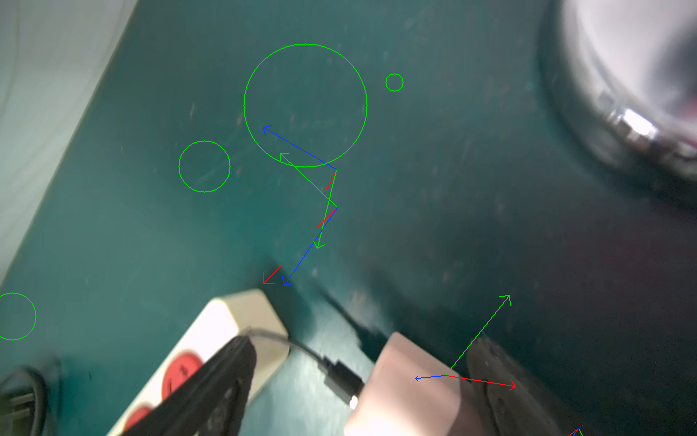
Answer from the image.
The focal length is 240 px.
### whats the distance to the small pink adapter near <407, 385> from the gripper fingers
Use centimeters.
2.1cm away.

